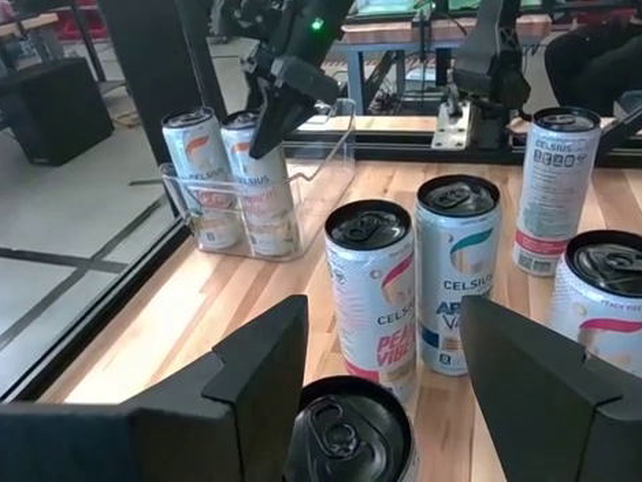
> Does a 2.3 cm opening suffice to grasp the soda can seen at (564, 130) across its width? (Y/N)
N
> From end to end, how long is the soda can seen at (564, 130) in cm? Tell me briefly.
16.2 cm or so.
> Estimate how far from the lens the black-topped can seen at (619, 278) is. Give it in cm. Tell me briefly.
That's 21.7 cm.
